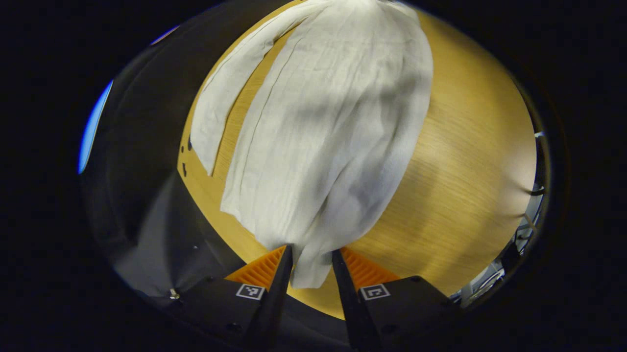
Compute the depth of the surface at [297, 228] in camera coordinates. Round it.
roughly 14 centimeters
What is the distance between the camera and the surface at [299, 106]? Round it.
roughly 14 centimeters
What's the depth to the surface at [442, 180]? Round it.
roughly 9 centimeters
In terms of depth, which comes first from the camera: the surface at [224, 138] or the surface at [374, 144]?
the surface at [374, 144]
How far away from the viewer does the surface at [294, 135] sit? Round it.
roughly 14 centimeters
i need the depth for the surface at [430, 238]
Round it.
roughly 9 centimeters
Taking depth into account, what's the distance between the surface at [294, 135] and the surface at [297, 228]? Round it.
roughly 10 centimeters
